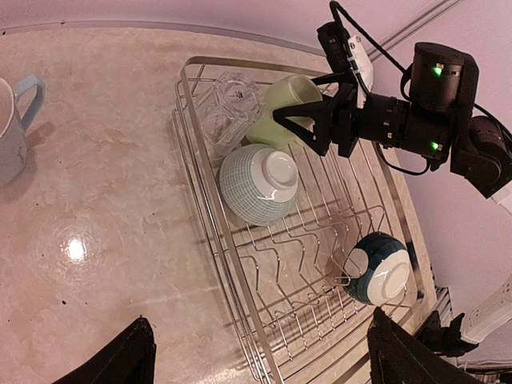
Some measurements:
Q: Which side of centre, left or right, is the only one the light blue mug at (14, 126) is absent from?
A: right
Q: Scanning the image from right to left, would you reach the handle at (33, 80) after or before the gripper?
A: after
